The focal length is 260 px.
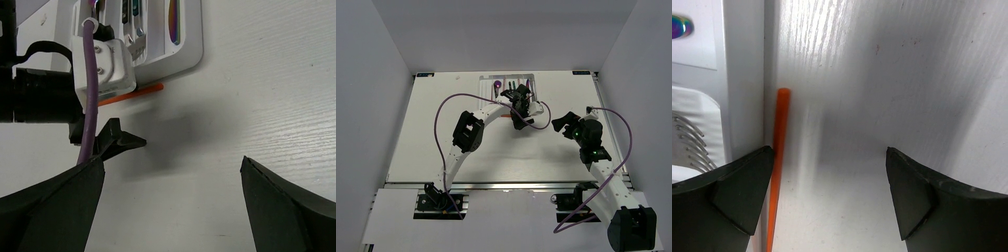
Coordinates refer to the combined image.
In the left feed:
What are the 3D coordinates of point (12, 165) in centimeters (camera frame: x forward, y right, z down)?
(62.6, -37.0, 9.5)

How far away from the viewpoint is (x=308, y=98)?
9.58 inches

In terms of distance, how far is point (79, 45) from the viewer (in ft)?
0.704

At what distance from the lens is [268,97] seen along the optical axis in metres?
0.269

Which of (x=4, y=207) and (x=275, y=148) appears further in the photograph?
(x=275, y=148)

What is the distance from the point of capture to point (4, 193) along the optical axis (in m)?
0.620

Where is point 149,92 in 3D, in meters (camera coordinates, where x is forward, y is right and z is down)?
(0.384, -0.027, -0.050)

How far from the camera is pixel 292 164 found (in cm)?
23.9

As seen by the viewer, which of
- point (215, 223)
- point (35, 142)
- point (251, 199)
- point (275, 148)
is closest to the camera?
point (251, 199)

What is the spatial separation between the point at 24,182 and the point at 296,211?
0.615 meters

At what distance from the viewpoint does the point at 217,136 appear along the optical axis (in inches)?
11.71

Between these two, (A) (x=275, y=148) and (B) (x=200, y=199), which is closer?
(A) (x=275, y=148)

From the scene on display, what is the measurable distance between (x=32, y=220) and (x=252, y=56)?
0.901 feet

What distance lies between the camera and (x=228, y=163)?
0.923 feet

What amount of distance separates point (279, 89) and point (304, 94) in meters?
0.026

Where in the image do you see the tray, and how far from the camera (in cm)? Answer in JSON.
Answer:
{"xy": [190, 49], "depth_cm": 31.2}

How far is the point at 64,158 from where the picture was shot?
1.612 ft

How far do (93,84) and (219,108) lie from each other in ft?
0.520
